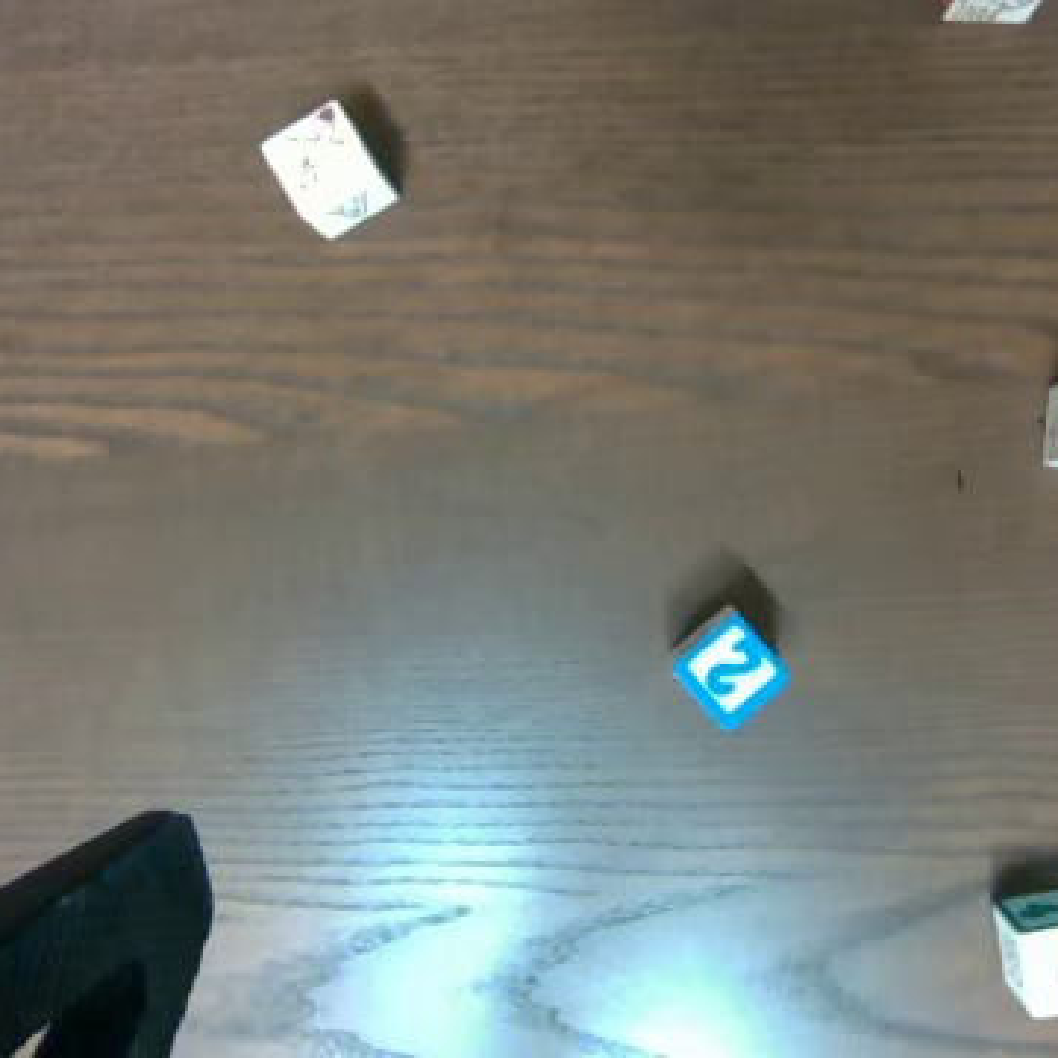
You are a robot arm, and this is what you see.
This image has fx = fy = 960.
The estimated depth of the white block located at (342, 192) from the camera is 13 inches.
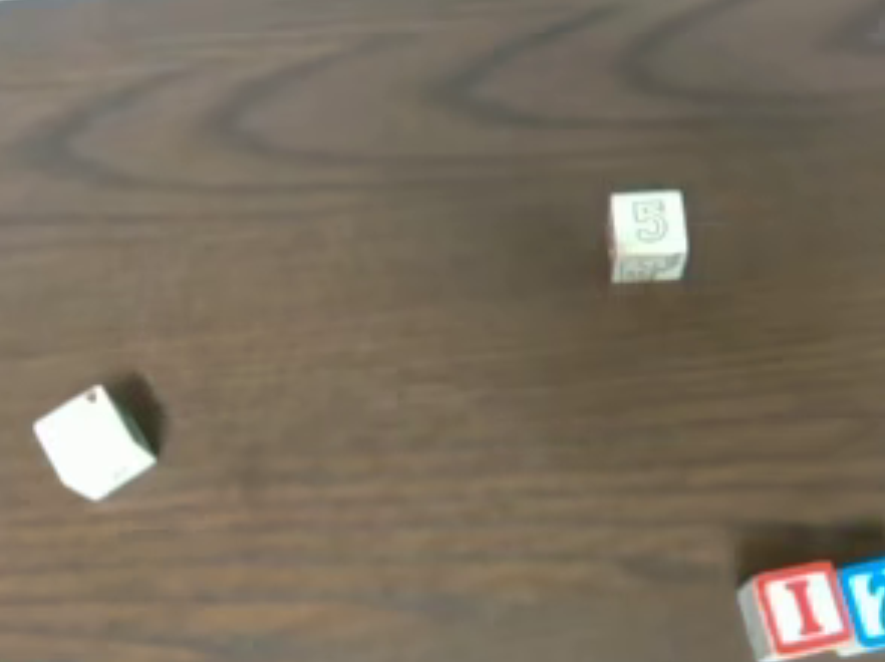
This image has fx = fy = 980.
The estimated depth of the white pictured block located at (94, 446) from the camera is 15 inches.
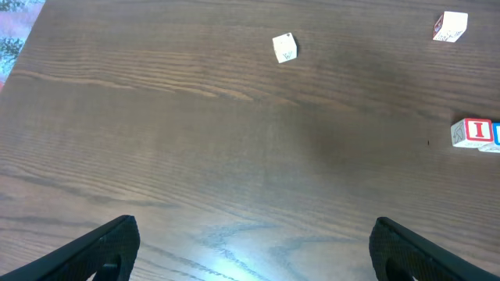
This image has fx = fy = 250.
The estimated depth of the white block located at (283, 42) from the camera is 16 inches.
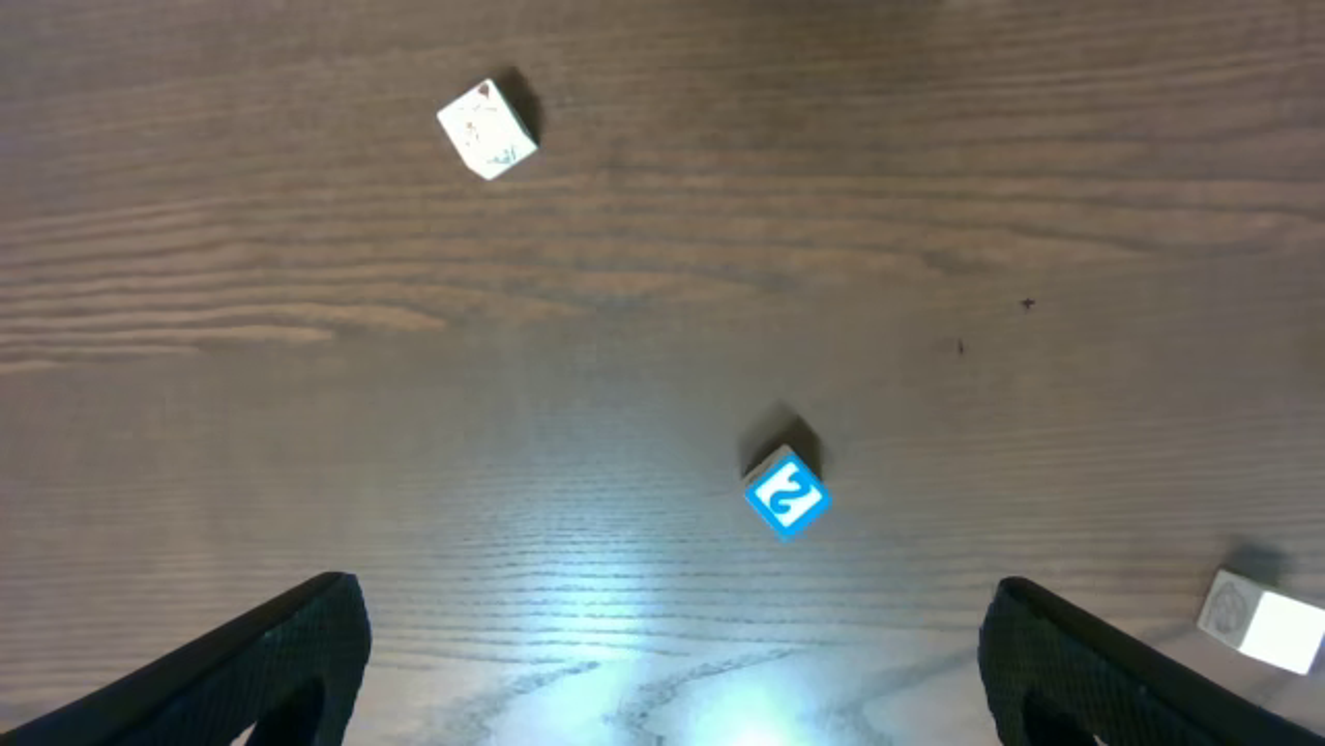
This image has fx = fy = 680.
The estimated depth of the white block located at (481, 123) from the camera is 12 inches.
